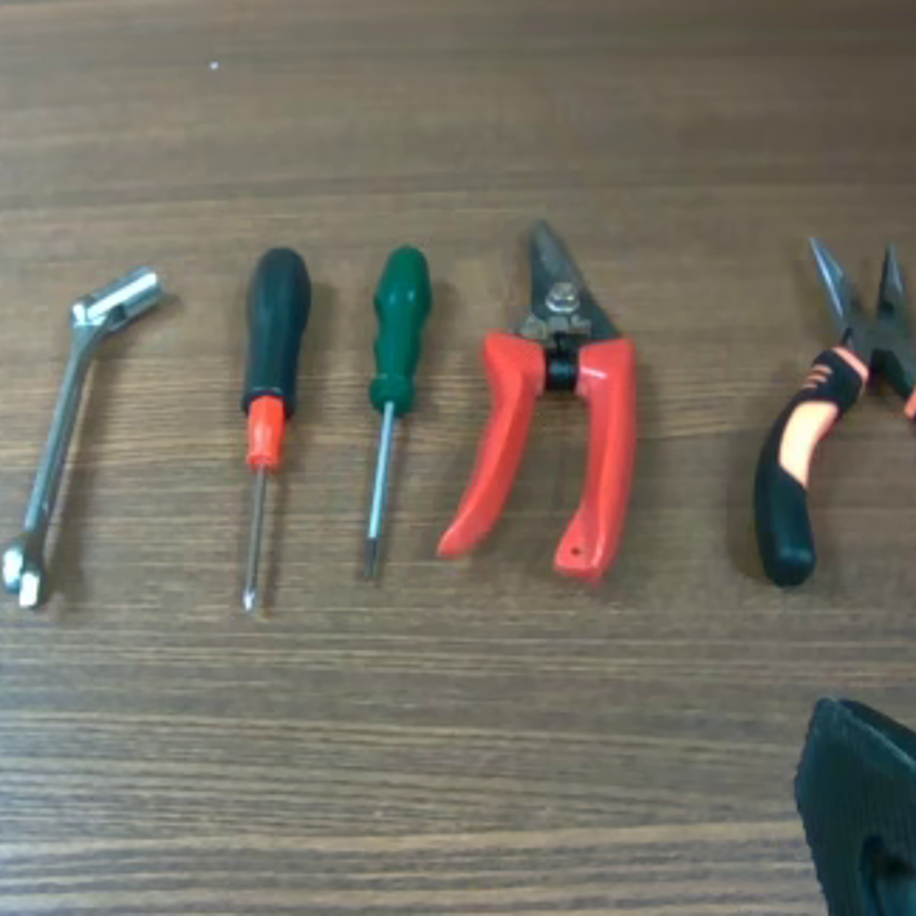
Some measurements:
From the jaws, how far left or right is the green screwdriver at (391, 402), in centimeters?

The arm's lateral step to align the jaws with the green screwdriver at (391, 402) is 1.0 cm right.

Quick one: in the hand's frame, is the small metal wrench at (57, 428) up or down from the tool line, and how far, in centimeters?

For the arm to point straight at the small metal wrench at (57, 428), its up/down shift in the gripper's own frame is 6.4 cm down.

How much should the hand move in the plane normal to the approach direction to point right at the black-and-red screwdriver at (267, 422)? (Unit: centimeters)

The in-plane displacement from the gripper axis to the black-and-red screwdriver at (267, 422) amounts to 3.0 cm left and 5.6 cm down.

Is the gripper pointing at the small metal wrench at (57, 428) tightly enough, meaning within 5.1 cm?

no

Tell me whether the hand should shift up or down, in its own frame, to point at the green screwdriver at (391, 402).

In the tool frame, the vertical direction toward the green screwdriver at (391, 402) is down.

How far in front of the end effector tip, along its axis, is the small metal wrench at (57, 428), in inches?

Moving straight along its axis, the tool tip reaches the level of the small metal wrench at (57, 428) after 8.0 in.

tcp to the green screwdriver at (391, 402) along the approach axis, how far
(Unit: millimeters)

Along the tool axis, the green screwdriver at (391, 402) sits beyond the tool tip by 204 mm.

